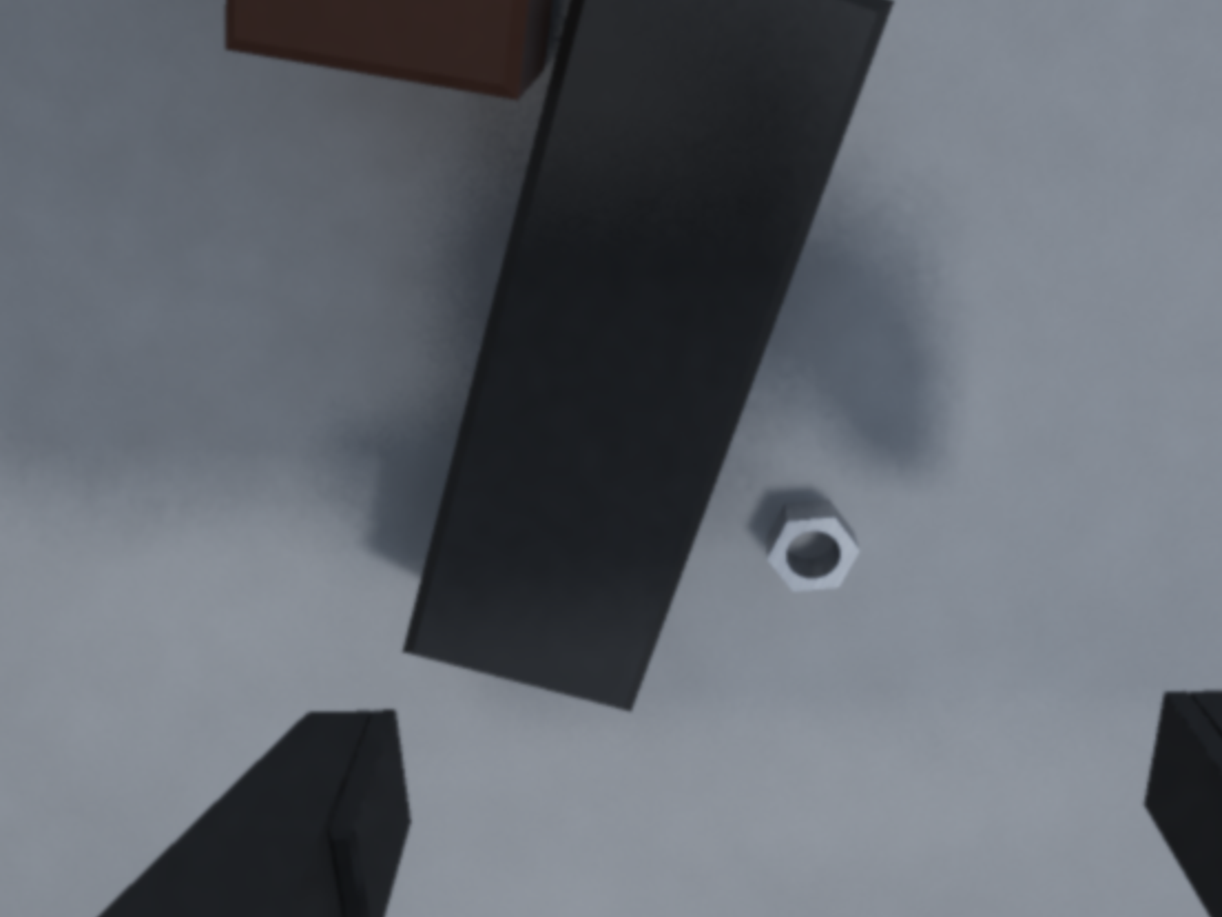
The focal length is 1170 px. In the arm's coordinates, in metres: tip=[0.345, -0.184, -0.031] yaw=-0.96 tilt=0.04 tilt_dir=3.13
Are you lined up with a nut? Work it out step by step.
Nut: pixel (811, 568)
Where the gripper would land: (751, 531)
Error right in the picture ≈ 0.007 m
Error up in the picture ≈ -0.004 m
Picture right, in the arm's axes = (cos(yaw), sin(yaw)) = (cos(-0.96), sin(-0.96)) = (0.574, -0.819)
Picture up, in the arm's axes = (-sin(yaw), cos(yaw)) = (0.819, 0.574)
Move = error right * picture right + error up * picture up = 0.007 * (0.574, -0.819) + (-0.004) * (0.819, 0.574) = (0.001, -0.008) m
Goal = tip + move = (0.345, -0.184) + (0.001, -0.008) = (0.346, -0.192) m
Distance to move = sqrt(0.001^2 + (-0.008)^2) = 0.008 m
Lined up (within 0.02 m)? 0.008 < 0.02, so yes
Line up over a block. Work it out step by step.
Block: pixel (636, 304)
Where the gripper would land: (751, 531)
Error right in the picture ≈ -0.012 m
Error up in the picture ≈ 0.035 m
Picture right, in the arm's axes = (cos(yaw), sin(yaw)) = (cos(-0.96), sin(-0.96)) = (0.574, -0.819)
Picture up, in the arm's axes = (-sin(yaw), cos(yaw)) = (0.819, 0.574)
Move = error right * picture right + error up * picture up = -0.012 * (0.574, -0.819) + 0.035 * (0.819, 0.574) = (0.022, 0.030) m
Goal = tip + move = (0.345, -0.184) + (0.022, 0.030) = (0.367, -0.154) m
Distance to move = sqrt(0.022^2 + 0.030^2) = 0.037 m
Already lined up (within 0.02 m)? 0.037 >= 0.02, so no
